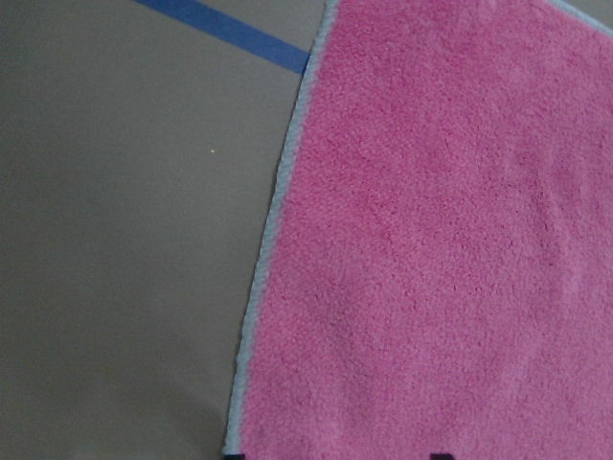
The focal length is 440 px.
[INFO] camera range to the spot at (57, 430): 14 cm.
[INFO] the spot at (351, 284) depth (from camera): 18 cm.
[INFO] the spot at (158, 200) camera range: 16 cm.
[INFO] the spot at (260, 307) z-depth: 16 cm.
[INFO] distance the spot at (416, 410) to the spot at (351, 284): 6 cm.
[INFO] measured depth of the spot at (416, 410): 18 cm.
[INFO] sensor-to-spot at (388, 174) distance: 18 cm.
[INFO] the spot at (388, 174) ↔ the spot at (57, 430) distance: 15 cm.
